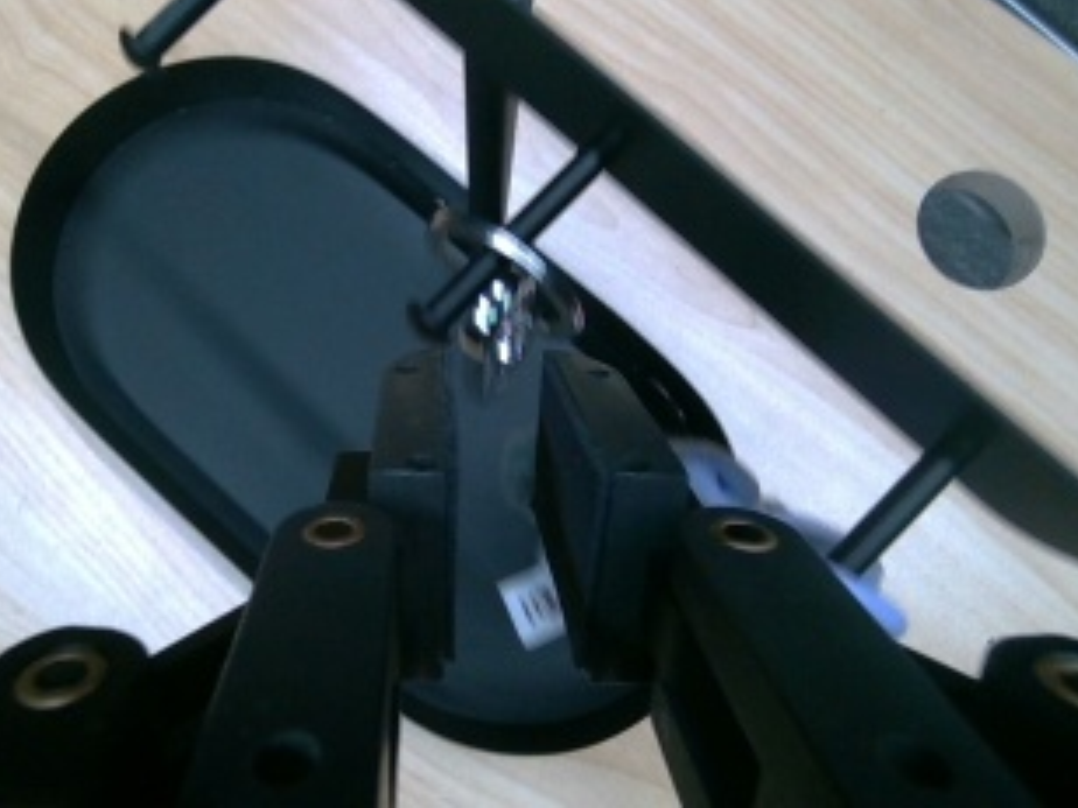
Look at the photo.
Q: Moving the center of a region of interest from the round grey disc over to the pegs, is the horizontal move to the right or left?
A: right B: left
A: B
Q: Which way, left or right in the camera view, would the round grey disc need to slide to close the horizontal gap with the pegs?
A: left B: right
A: A
